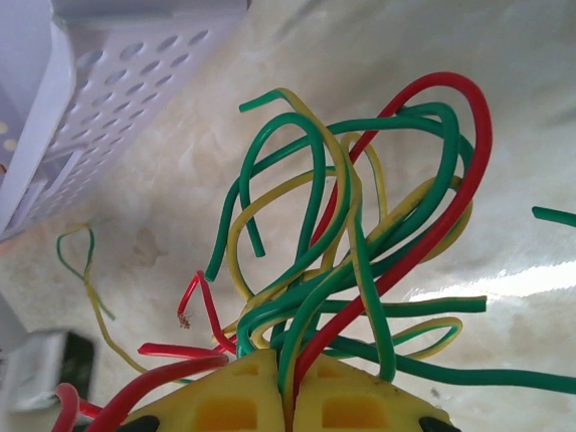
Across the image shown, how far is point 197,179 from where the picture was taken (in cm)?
22.0

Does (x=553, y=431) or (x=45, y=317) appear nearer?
(x=553, y=431)

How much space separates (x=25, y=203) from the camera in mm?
176

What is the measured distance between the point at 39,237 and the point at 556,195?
45.4 cm

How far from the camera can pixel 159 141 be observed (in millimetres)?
225

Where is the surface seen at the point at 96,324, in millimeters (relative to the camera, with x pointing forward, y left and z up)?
(425, 209, -118)

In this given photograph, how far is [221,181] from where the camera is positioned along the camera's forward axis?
209 mm

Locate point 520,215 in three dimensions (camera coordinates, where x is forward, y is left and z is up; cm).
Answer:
(13.0, -7.7, 0.0)

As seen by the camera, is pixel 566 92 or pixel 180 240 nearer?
pixel 566 92

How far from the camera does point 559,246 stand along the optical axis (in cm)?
12.6

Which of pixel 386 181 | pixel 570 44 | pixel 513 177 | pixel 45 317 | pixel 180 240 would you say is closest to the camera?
pixel 570 44

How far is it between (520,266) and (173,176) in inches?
7.11

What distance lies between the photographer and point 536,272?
5.27 inches

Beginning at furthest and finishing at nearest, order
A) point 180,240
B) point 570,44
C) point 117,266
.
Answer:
1. point 117,266
2. point 180,240
3. point 570,44

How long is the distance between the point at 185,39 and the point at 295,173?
69mm

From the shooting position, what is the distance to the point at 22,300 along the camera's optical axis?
1.889ft

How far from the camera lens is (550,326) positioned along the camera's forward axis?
13.9cm

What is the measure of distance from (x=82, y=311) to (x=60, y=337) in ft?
0.78

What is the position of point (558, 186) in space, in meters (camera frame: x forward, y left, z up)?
(0.120, -0.083, 0.009)

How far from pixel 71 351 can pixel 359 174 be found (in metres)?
0.20

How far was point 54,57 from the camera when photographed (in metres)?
0.10

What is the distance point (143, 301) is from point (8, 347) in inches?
20.47

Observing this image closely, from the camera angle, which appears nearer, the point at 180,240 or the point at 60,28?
the point at 60,28
